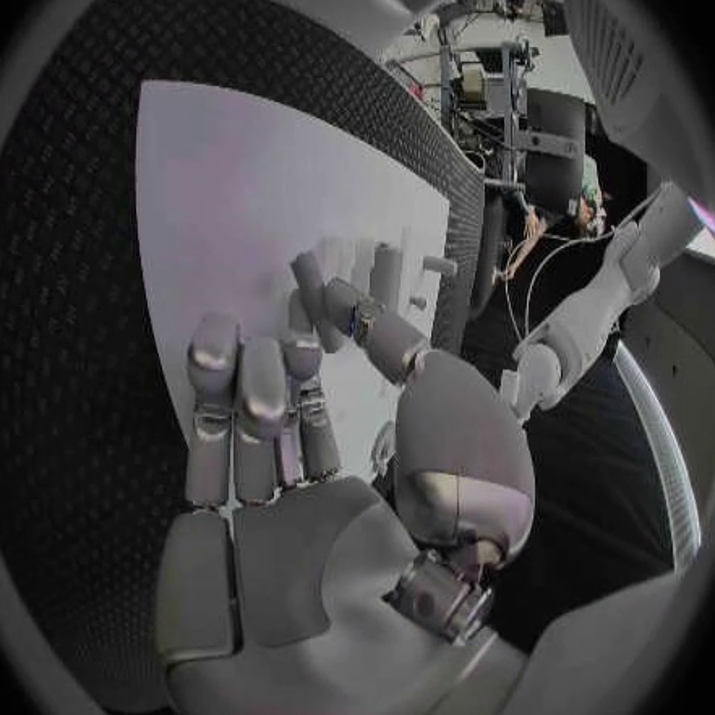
foreground pick, the spot at pixel 398,258 vs the board @ 235,177 ... the board @ 235,177
camera range to the spot at pixel 253,305 ... 4.7 in
farther from viewpoint the spot at pixel 188,338 vs the spot at pixel 299,192 ... the spot at pixel 299,192
the spot at pixel 242,159 camera range ... 3.4 in
the spot at pixel 333,227 depth value ... 5.8 in
the spot at pixel 218,175 depth estimate ... 3.1 in
